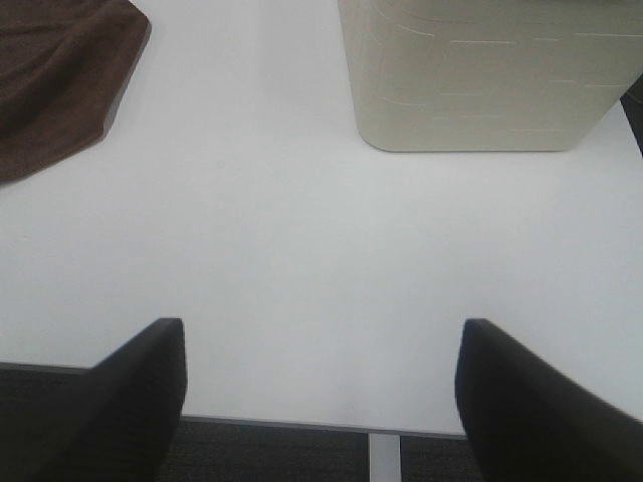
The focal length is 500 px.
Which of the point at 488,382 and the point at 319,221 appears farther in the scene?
the point at 319,221

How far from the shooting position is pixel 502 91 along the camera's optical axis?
1.176 feet

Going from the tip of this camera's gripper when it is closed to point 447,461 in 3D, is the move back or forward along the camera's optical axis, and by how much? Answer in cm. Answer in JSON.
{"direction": "forward", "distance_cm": 16.3}

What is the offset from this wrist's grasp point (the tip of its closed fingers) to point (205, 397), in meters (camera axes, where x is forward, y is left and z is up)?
(0.176, 0.068, -0.070)

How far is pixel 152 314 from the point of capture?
12.90 inches

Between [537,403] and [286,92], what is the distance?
423 mm

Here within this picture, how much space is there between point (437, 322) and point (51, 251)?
26.9 cm

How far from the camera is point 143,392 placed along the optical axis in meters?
0.094

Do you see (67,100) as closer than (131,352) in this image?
No

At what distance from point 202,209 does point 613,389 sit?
30.3cm

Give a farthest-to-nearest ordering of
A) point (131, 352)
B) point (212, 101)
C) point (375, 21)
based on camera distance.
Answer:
point (212, 101) > point (375, 21) > point (131, 352)

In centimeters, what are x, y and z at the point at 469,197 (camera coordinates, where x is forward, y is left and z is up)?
(41.0, -12.1, 2.2)

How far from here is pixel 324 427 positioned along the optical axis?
0.950ft

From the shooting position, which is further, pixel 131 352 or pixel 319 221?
pixel 319 221

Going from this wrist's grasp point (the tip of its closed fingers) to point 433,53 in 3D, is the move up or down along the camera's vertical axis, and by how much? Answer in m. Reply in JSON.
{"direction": "up", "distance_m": 0.140}

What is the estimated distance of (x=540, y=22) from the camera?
30.2cm

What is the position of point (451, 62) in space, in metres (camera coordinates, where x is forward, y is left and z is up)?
(0.330, -0.085, 0.105)

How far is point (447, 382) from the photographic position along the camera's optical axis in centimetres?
31.2

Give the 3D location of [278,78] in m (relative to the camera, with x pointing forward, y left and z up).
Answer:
(0.483, 0.041, 0.139)

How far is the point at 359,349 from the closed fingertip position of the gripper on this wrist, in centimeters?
20.7

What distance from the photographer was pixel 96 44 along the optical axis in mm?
467

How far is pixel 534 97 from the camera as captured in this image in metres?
0.366

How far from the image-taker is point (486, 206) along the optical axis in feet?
1.330

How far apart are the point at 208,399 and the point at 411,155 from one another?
25.6 cm

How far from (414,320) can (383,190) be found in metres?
0.118

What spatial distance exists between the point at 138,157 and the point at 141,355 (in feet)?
1.144

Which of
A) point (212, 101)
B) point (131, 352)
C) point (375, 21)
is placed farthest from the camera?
point (212, 101)
